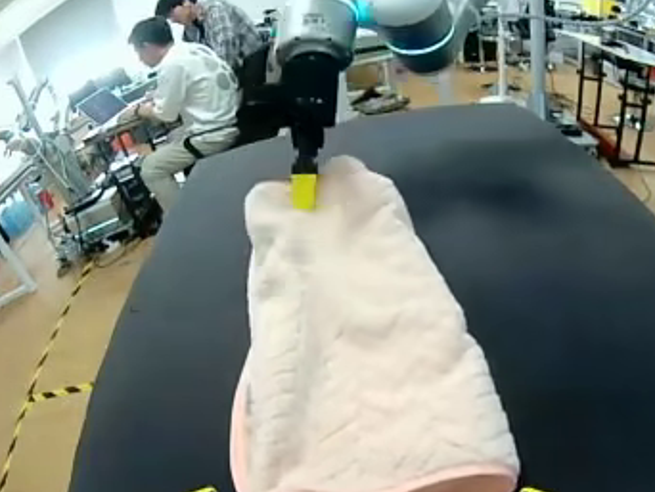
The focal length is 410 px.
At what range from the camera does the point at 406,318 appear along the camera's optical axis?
0.292 meters

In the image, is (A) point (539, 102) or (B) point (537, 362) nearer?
(B) point (537, 362)

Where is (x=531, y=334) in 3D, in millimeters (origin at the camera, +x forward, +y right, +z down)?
(303, 170, 68)

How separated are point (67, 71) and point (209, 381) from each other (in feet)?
18.116

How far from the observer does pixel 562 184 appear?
1.576 ft

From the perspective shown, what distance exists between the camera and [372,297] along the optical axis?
31.9 centimetres

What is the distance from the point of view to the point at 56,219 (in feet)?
10.175

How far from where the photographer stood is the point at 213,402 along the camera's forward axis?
1.056ft

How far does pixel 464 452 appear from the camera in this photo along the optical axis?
192 mm

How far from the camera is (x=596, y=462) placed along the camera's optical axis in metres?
0.200

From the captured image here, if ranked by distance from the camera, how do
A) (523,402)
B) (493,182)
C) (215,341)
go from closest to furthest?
1. (523,402)
2. (215,341)
3. (493,182)

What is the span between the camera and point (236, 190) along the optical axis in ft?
2.156

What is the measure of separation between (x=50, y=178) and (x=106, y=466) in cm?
273.5

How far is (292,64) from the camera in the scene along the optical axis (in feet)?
1.425

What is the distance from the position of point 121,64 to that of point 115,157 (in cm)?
234.2

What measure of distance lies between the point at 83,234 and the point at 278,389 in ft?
8.487

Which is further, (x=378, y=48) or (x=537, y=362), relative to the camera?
(x=378, y=48)

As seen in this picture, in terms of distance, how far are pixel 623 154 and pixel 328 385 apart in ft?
8.242

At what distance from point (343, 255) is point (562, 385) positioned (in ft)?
0.714

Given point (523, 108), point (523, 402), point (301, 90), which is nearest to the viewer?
point (523, 402)

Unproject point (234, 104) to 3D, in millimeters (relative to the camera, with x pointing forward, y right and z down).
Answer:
(1847, -446, -699)

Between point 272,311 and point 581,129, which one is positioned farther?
point 581,129

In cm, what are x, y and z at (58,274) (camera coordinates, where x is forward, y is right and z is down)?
(237.5, -186.5, 8.0)
